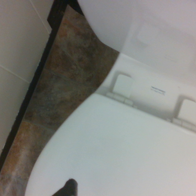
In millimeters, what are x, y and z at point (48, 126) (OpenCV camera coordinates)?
(-186, 108, 925)

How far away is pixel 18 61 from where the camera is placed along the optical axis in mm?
681

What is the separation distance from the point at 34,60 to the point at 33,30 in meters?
0.117

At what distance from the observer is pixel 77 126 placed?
498 millimetres

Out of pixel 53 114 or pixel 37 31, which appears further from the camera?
pixel 53 114

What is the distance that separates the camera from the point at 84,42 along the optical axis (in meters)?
0.956

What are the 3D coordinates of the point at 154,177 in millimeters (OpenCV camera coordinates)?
(106, 151, 479)

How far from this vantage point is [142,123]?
0.499 m

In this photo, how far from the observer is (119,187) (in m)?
0.474

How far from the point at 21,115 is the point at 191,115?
578 mm

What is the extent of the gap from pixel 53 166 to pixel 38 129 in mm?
459

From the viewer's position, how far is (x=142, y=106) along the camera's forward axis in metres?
0.543

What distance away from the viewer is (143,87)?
0.550 metres

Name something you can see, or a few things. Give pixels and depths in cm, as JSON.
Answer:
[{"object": "lid", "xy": [131, 151], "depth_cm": 48.8}]

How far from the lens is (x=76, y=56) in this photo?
0.951 meters

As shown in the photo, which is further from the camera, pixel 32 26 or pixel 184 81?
pixel 32 26

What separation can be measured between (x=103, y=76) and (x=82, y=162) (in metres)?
0.512

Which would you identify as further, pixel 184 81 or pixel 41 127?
pixel 41 127
